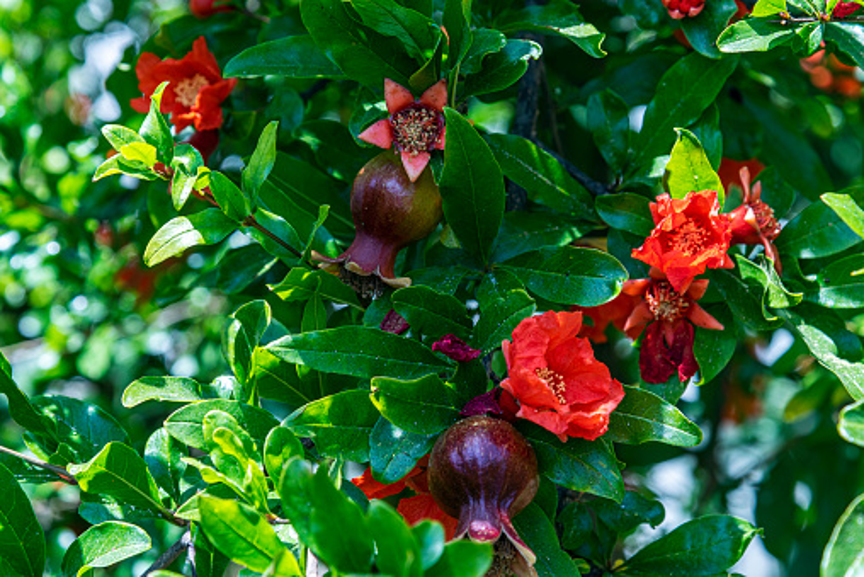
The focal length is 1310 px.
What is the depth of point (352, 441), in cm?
37.4
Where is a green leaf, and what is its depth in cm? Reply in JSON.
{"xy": [358, 353], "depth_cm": 37.5}
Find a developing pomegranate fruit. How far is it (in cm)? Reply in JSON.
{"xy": [385, 223], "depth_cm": 40.8}
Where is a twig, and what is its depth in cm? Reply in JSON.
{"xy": [577, 172], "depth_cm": 46.0}
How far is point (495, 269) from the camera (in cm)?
41.4
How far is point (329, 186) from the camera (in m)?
0.469
